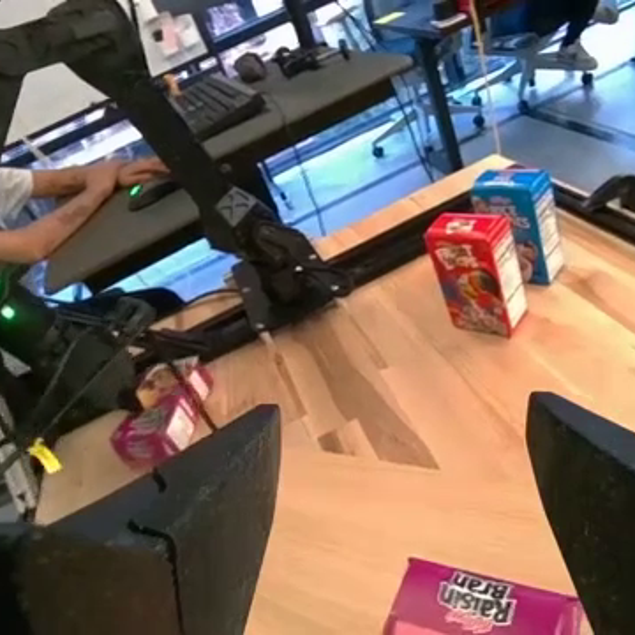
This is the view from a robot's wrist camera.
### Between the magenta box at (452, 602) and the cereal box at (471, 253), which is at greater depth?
The cereal box.

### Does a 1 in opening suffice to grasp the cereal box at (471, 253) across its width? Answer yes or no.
No.

